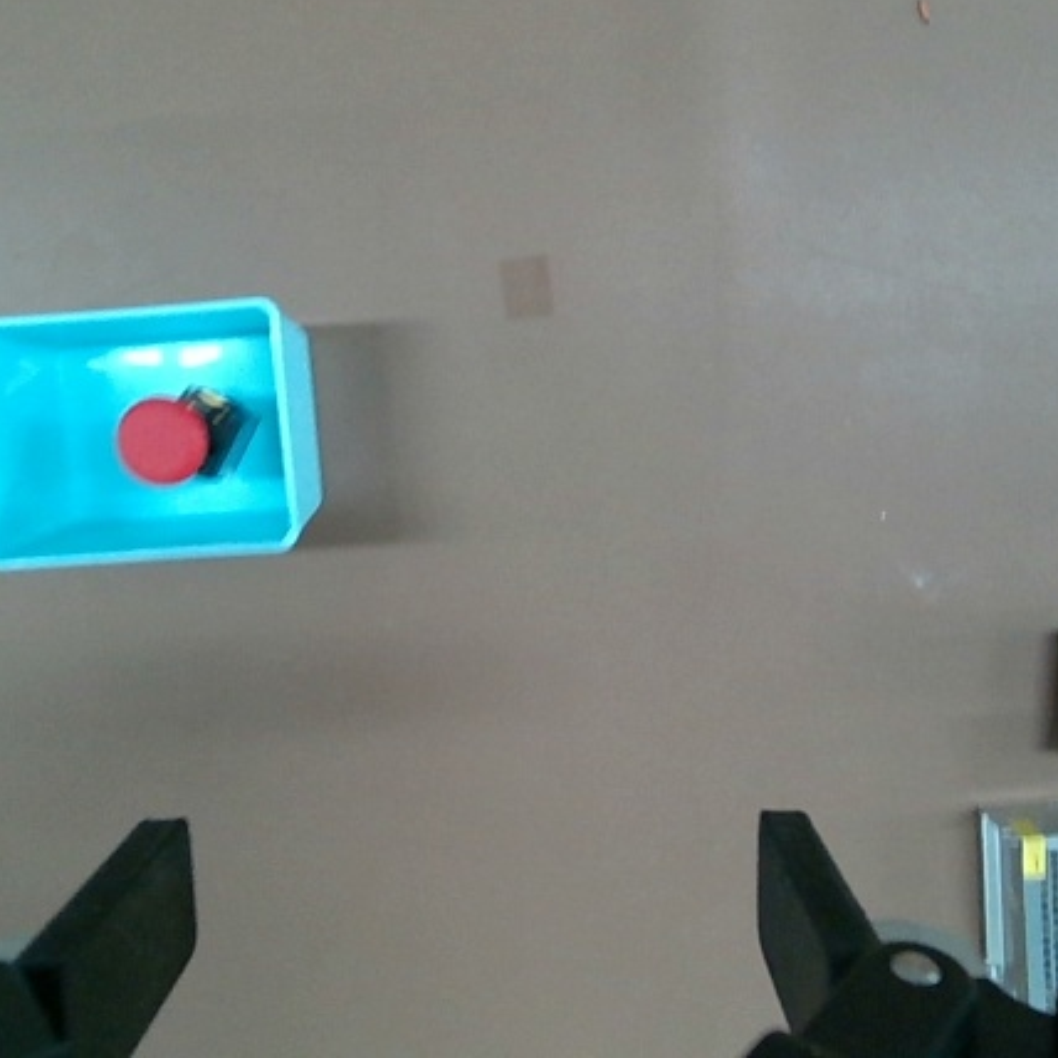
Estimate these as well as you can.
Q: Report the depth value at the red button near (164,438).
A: 39.8 cm
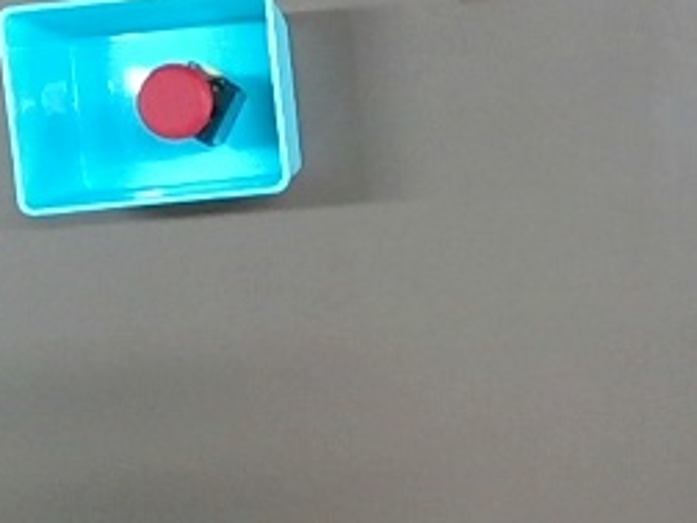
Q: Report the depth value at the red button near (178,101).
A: 53.4 cm
